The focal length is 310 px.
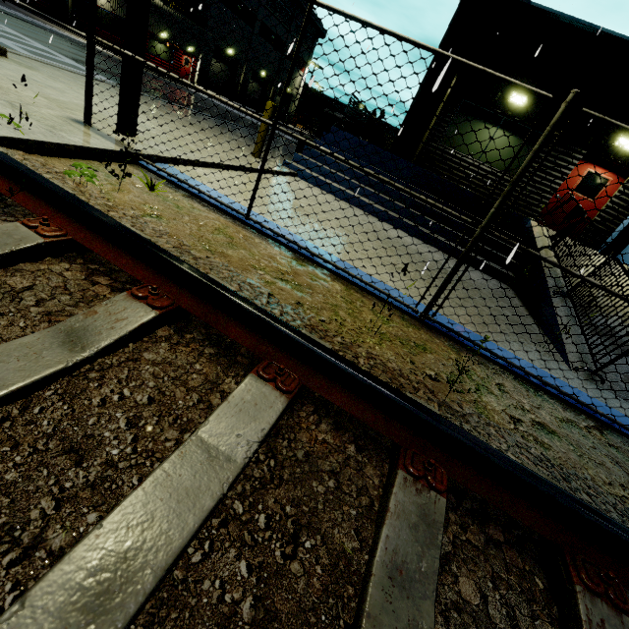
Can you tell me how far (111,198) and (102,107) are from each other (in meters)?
3.81

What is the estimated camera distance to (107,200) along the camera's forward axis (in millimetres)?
2791

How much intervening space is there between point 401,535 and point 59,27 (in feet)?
133

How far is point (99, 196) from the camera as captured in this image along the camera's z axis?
281 cm

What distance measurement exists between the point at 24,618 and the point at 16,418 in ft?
1.96

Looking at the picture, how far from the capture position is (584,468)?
2318 mm

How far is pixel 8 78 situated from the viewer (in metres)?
4.43

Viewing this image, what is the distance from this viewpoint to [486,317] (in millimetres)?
4434

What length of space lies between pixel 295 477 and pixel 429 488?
1.84 feet

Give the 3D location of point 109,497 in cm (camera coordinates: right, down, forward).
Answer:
(-63, 56, 96)

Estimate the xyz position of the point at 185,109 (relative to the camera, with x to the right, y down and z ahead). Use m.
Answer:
(-4.14, -6.57, 10.09)

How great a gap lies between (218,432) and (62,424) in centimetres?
52

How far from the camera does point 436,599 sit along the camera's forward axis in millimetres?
1093

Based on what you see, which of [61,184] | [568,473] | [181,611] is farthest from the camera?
[61,184]

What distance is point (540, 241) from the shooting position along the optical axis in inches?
301

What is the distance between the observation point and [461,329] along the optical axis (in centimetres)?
360

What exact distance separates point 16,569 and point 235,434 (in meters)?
0.64

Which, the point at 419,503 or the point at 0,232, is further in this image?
the point at 0,232

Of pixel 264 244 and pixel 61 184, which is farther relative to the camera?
pixel 264 244

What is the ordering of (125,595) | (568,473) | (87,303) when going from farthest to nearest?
1. (568,473)
2. (87,303)
3. (125,595)

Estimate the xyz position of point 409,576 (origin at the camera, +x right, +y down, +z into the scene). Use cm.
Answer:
(32, 87, 105)

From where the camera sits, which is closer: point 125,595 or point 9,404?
point 125,595

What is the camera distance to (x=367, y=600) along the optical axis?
37.5 inches
